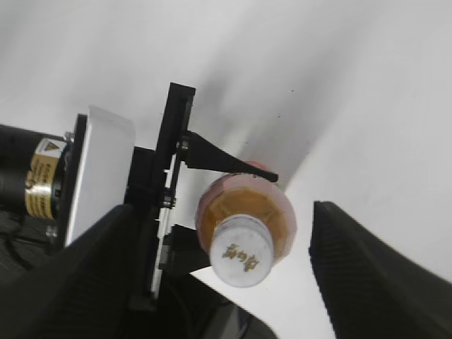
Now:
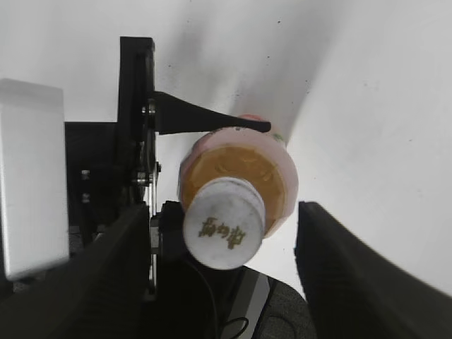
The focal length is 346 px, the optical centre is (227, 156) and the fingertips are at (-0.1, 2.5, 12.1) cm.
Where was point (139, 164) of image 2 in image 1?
[166, 189]
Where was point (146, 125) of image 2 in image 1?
[178, 158]
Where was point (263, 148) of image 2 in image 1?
[273, 196]
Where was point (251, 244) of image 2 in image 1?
[262, 271]
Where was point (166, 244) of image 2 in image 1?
[175, 262]
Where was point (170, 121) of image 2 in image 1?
[197, 158]
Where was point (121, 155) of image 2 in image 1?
[153, 178]
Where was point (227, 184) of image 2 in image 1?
[248, 220]
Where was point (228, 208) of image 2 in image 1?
[248, 239]
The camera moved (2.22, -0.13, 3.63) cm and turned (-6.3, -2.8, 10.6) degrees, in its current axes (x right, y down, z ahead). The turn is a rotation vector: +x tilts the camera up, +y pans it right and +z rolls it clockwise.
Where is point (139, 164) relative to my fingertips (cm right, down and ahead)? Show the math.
Match in image 1: (166, 189)
Lens distortion: small
Without the rotation = (166, 189) rotated by (6.3, 2.8, -10.6) degrees = (187, 160)
Shift in x = 187 - 139 = 48 px
Pixels from centre = 187 - 227 = -40 px
Depth = (focal length * move right - pixels from centre * move ahead) / shift = (346 * 2.22 - (-40) * 3.63) / 48 = (768.12 - (-145.2)) / 48 = 913.32 / 48 = 19.0 cm
Right of the camera = (x - centre x) * depth / focal length = (139 - 227) * 19.0 / 346 = -4.8 cm
Down from the camera = (y - centre y) * depth / focal length = (164 - 156) * 19.0 / 346 = 0.4 cm
From the fingertips = (right, down, depth) - fingertips = (-4.8, 0.4, 19.0) - (-0.1, 2.5, 12.1) = (-4.7, -2.1, 6.9) cm
Is that point where the fingertips would close? no
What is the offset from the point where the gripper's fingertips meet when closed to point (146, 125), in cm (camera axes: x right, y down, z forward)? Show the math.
Match in image 1: (178, 158)
Lens distortion: small
Without the rotation = (178, 158) rotated by (6.3, 2.8, -10.6) degrees = (193, 128)
Shift in x = 193 - 146 = 47 px
Pixels from centre = 193 - 227 = -34 px
Depth = (focal length * move right - pixels from centre * move ahead) / shift = (346 * 2.22 - (-34) * 3.63) / 47 = (768.12 - (-123.42)) / 47 = 891.54 / 47 = 19.0 cm
Right of the camera = (x - centre x) * depth / focal length = (146 - 227) * 19.0 / 346 = -4.4 cm
Down from the camera = (y - centre y) * depth / focal length = (125 - 156) * 19.0 / 346 = -1.7 cm
From the fingertips = (right, down, depth) - fingertips = (-4.4, -1.7, 19.0) - (-0.1, 2.5, 12.1) = (-4.3, -4.2, 6.9) cm
Is that point where the fingertips would close? no
